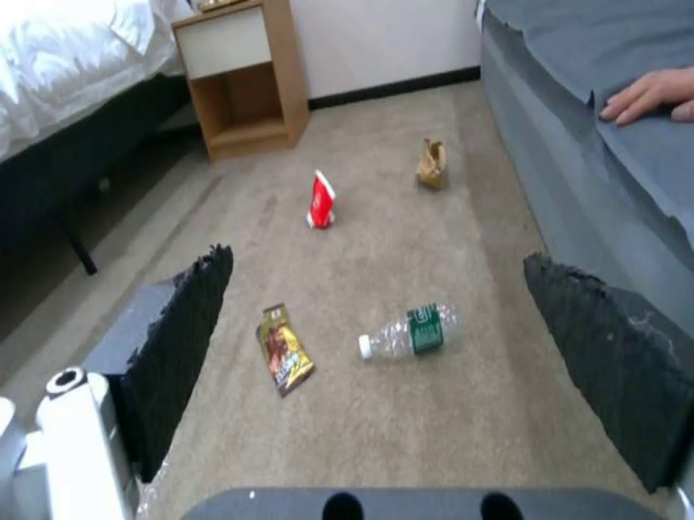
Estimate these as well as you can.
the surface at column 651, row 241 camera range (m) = 0.340
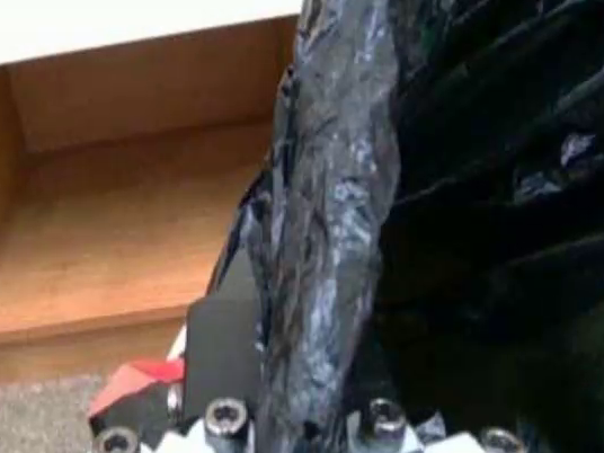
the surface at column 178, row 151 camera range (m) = 0.755
